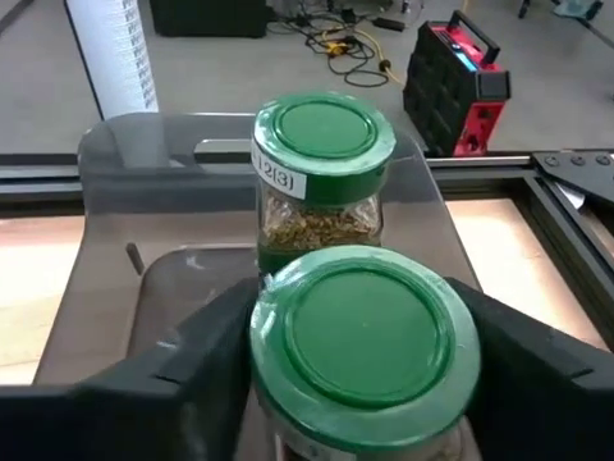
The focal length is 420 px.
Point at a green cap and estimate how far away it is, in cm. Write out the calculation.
Location: (363, 331)
Endpoints: (253, 357), (477, 338)
Size in the image = sqrt((477 - 253)^2 + (357 - 338)^2) = 225 px
Physical size ≈ 4.4 cm
Distance = focal length * physical size / size in the image = 420 * 4.4 / 225 = 8.2 cm
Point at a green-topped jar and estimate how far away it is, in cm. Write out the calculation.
Location: (324, 141)
Endpoints: (260, 185), (384, 177)
Size in the image = sqrt((384 - 260)^2 + (185 - 177)^2) = 124 px
Physical size ≈ 3.9 cm
Distance = focal length * physical size / size in the image = 420 * 3.9 / 124 = 13.2 cm
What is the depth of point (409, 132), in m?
1.838
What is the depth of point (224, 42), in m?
2.271
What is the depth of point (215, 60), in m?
2.118
